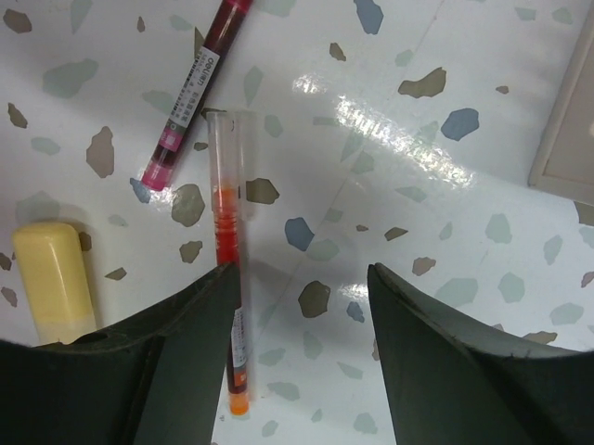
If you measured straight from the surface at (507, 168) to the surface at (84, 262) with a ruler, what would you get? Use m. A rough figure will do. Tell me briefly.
I'd say 0.19 m.
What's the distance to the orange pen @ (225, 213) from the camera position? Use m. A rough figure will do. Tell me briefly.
Estimated at 0.15 m.
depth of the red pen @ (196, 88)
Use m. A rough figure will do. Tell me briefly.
I'd estimate 0.14 m.
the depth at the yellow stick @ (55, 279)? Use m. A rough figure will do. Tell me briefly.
Around 0.15 m.
